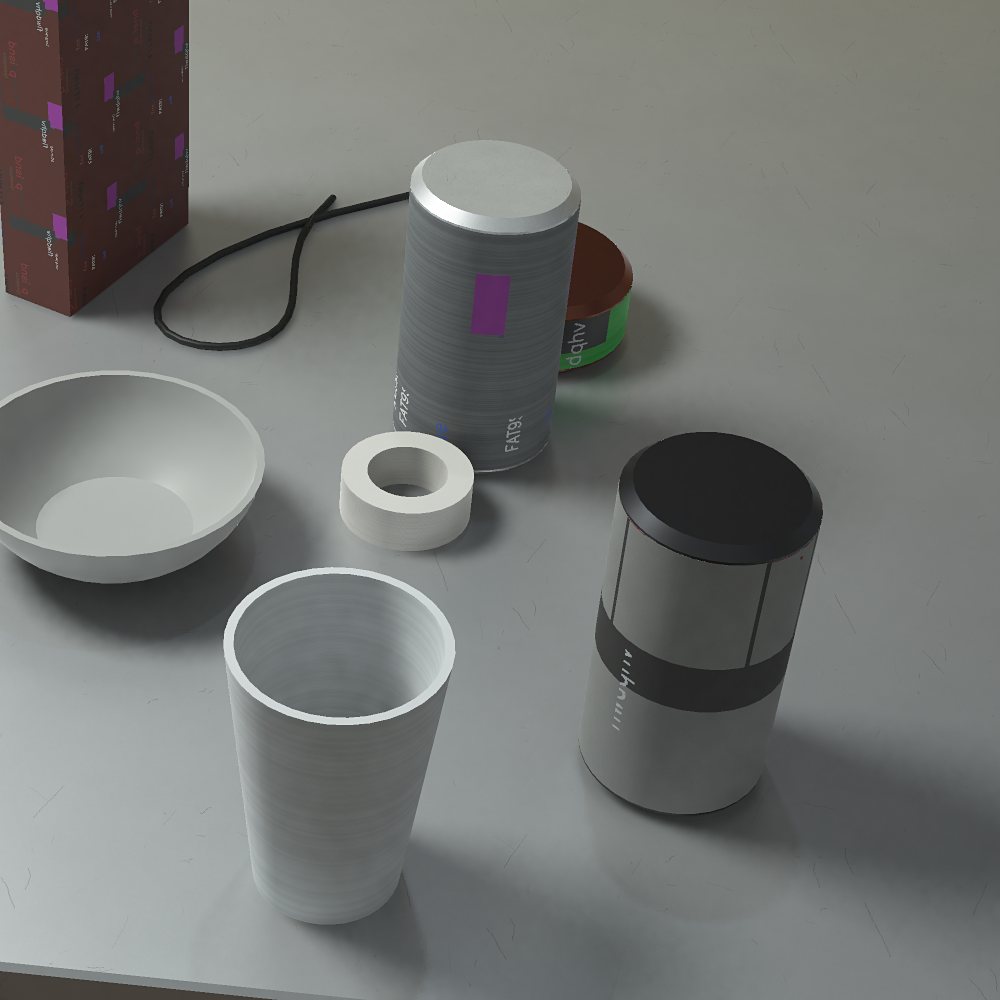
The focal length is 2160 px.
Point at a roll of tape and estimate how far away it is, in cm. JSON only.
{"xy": [402, 513], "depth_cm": 82.9}
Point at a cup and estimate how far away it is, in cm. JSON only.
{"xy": [334, 769], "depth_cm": 63.7}
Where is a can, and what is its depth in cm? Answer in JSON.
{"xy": [696, 620], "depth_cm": 68.3}
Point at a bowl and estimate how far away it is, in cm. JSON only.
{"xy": [122, 474], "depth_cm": 85.4}
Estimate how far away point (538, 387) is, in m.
0.86
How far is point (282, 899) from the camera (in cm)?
68.9
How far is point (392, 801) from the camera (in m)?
0.66
